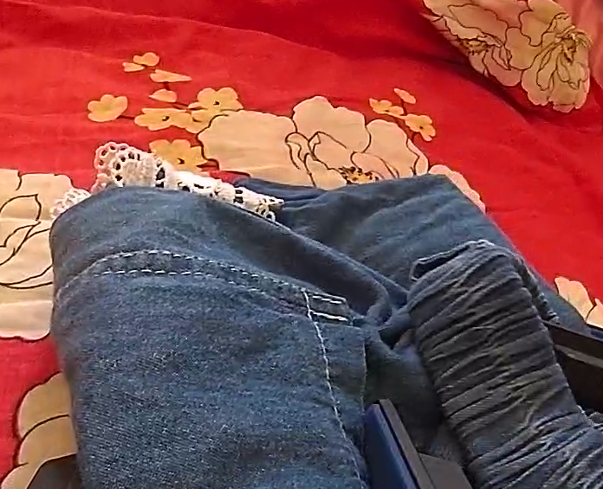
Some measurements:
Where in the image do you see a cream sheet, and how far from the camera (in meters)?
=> cream sheet not found
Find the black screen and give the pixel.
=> not in view
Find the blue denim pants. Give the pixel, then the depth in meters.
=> <223, 427>, 0.097 metres
